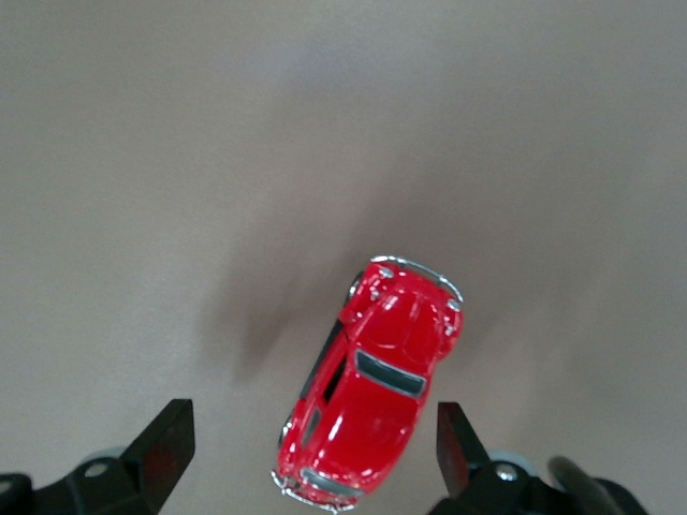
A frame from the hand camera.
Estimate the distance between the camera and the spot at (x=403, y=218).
17.0 cm
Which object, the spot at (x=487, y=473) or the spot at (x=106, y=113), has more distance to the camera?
the spot at (x=106, y=113)
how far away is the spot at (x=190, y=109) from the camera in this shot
16.2 cm
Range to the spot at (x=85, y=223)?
16.4 cm
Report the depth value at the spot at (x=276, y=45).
16.1 cm
